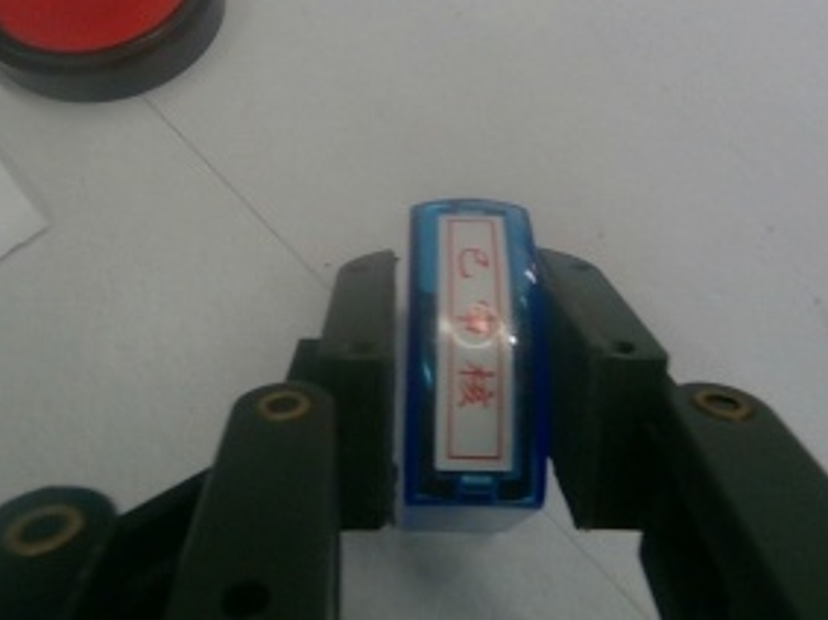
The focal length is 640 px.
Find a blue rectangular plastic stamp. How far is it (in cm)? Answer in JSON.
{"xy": [478, 396], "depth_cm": 8.8}
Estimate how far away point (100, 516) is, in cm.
5.9
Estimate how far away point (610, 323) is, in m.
0.08
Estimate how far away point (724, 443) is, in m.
0.06
